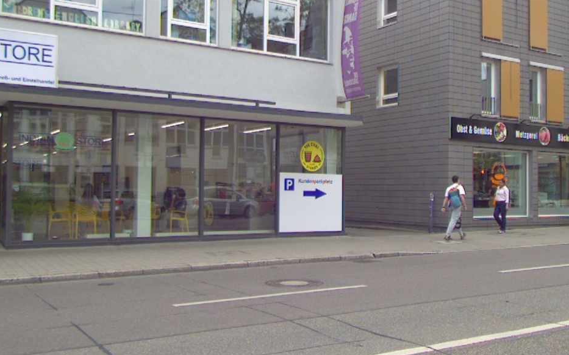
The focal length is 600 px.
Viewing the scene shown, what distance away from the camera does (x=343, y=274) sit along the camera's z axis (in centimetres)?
920

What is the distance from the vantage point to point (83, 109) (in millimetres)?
15456

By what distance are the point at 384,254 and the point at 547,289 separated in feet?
14.9

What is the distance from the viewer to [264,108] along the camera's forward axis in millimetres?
14257

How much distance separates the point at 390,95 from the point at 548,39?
6395 millimetres

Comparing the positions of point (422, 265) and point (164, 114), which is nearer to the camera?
point (422, 265)

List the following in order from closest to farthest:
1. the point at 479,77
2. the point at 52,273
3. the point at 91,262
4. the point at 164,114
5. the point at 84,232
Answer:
the point at 52,273
the point at 91,262
the point at 84,232
the point at 164,114
the point at 479,77

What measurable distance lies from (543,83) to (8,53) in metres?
17.7

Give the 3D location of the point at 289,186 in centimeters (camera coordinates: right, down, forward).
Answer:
(14, 23, 1613)

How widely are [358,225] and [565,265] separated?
9.07m

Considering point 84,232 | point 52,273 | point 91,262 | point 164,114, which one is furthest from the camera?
point 164,114

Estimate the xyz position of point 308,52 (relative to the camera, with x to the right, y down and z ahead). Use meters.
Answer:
(0.68, -3.49, 17.43)

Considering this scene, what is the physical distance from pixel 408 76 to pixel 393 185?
11.7 ft

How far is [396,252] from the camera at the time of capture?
12.5 m

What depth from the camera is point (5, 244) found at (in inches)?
473

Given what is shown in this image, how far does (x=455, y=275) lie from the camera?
30.3 feet

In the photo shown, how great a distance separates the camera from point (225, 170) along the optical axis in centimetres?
1957

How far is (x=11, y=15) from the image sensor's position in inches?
477

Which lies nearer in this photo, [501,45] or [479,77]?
[501,45]

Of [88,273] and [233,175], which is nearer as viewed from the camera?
[88,273]

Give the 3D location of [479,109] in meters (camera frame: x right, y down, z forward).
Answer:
(6.26, -2.09, 19.54)

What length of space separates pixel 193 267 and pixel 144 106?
515 centimetres

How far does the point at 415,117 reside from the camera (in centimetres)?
1985
